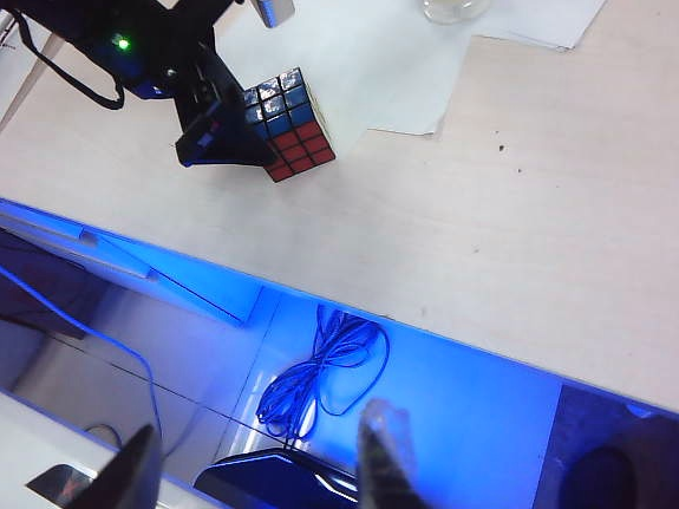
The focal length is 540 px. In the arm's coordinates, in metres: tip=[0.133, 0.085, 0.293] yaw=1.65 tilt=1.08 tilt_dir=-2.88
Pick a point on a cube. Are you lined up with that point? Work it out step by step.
Cube: at (291, 124)
Where the gripper would land, going straight down: (442, 496)
Error right in the picture ≈ -0.079 m
Error up in the picture ≈ 0.247 m
Picture right, in the arm's axes = (cos(yaw), sin(yaw)) = (cos(1.65), sin(1.65)) = (-0.079, 0.997)
Picture up, in the arm's axes = (-sin(yaw), cos(yaw)) = (-0.997, -0.079)
Move = error right * picture right + error up * picture up = -0.079 * (-0.079, 0.997) + 0.247 * (-0.997, -0.079) = (-0.240, -0.098) m
Goal = tip + move = (0.133, 0.085) + (-0.240, -0.098) = (-0.107, -0.013) m
Distance to move = sqrt((-0.240)^2 + (-0.098)^2) = 0.259 m
Lined up (within 0.02 m)? 0.259 >= 0.02, so no
